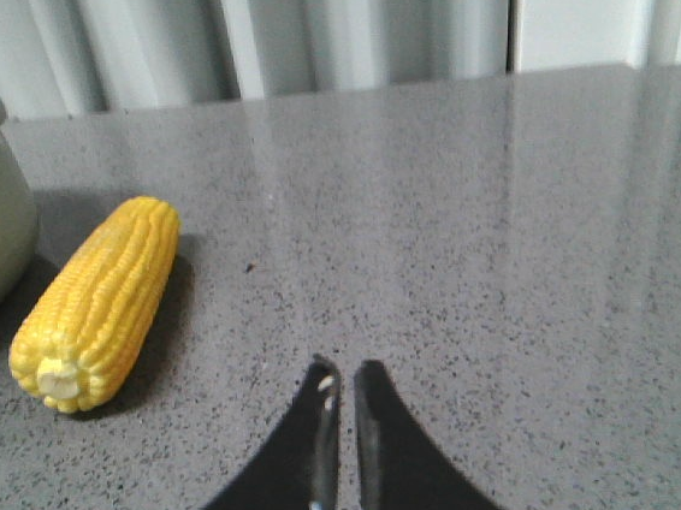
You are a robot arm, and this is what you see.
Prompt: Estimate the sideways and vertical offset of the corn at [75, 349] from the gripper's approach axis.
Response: left 10.9 cm / down 5.4 cm

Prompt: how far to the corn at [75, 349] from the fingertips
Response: 16.6 cm

